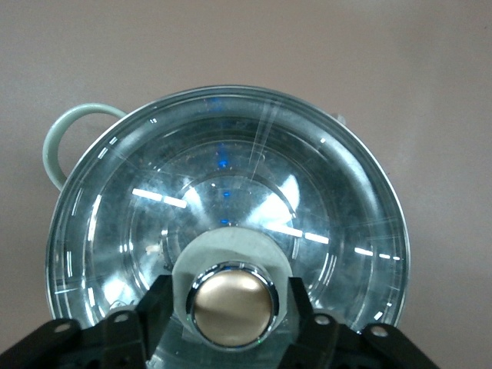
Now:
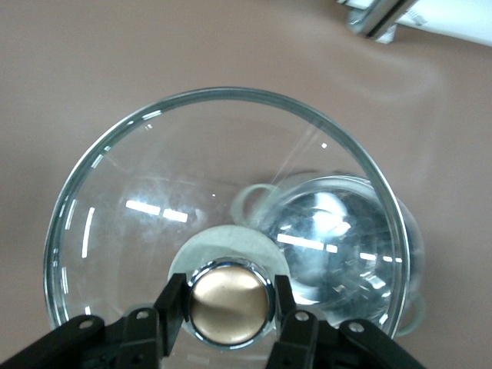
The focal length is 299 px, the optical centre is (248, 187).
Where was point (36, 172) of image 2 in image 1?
out of view
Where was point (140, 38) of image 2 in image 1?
out of view
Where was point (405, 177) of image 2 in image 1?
[378, 135]
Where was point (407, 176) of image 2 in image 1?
[380, 134]
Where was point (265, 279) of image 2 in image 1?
moved
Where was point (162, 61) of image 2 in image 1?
out of view
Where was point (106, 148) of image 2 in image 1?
moved
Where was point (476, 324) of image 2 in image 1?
out of view
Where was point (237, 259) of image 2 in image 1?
moved
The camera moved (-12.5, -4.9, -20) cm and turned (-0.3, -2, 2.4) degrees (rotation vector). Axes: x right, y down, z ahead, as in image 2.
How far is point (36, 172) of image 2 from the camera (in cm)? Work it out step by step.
In image 1: out of view, so can't triangulate
Depth ~ 51.9 cm
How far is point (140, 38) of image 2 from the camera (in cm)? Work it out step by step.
In image 1: out of view, so can't triangulate
Depth ~ 51.3 cm
